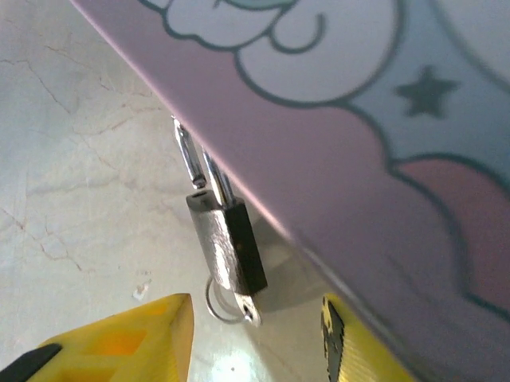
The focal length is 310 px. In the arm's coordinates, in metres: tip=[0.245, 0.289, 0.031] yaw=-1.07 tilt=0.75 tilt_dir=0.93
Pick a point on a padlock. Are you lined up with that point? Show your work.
Padlock: at (227, 242)
Spot straight below the gripper: (276, 301)
Error right in the picture ≈ -0.010 m
Error up in the picture ≈ 0.020 m
Picture right, in the arm's axes = (cos(yaw), sin(yaw)) = (cos(-1.07), sin(-1.07)) = (0.480, -0.877)
Picture up, in the arm's axes = (-sin(yaw), cos(yaw)) = (0.877, 0.480)
Move = error right × picture right + error up × picture up = -0.010 × (0.480, -0.877) + 0.020 × (0.877, 0.480) = (0.013, 0.018) m
Target = tip + move = (0.245, 0.289) + (0.013, 0.018) = (0.258, 0.307) m
Length of the move = √(0.013² + 0.018²) = 0.022 m
Lined up (within 0.02 m)? 0.022 ≥ 0.02, so no
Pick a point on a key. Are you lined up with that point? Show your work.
Key: at (249, 310)
Spot straight below the gripper: (276, 301)
Error right in the picture ≈ -0.010 m
Error up in the picture ≈ -0.004 m
Picture right, in the arm's axes = (cos(yaw), sin(yaw)) = (cos(-1.07), sin(-1.07)) = (0.480, -0.877)
Picture up, in the arm's axes = (-sin(yaw), cos(yaw)) = (0.877, 0.480)
Move = error right × picture right + error up × picture up = -0.010 × (0.480, -0.877) + (-0.004) × (0.877, 0.480) = (-0.008, 0.007) m
Target = tip + move = (0.245, 0.289) + (-0.008, 0.007) = (0.237, 0.296) m
Length of the move = √((-0.008)² + 0.007²) = 0.011 m
Lined up (within 0.02 m)? 0.011 < 0.02, so yes
